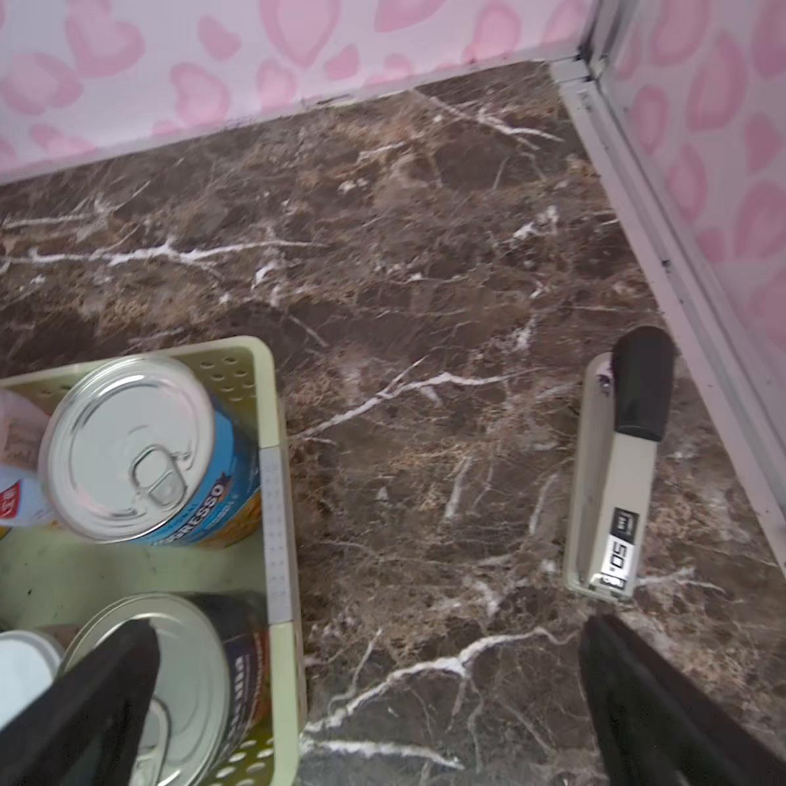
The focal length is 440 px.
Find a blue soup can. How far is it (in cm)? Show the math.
Pixel: (147, 454)
Edge pixels: (148, 543), (156, 356)
Size in pixels = √((156 − 148)² + (543 − 356)²) = 187 px
Physical size ≈ 8.5 cm
Distance from the camera = focal length × physical size ÷ size in pixels = 440 × 8.5 ÷ 187 = 20.0 cm
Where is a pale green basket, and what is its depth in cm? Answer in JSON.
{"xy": [42, 580], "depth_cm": 30.3}
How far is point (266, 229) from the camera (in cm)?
39.0
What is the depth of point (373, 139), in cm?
41.4
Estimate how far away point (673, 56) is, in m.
0.39
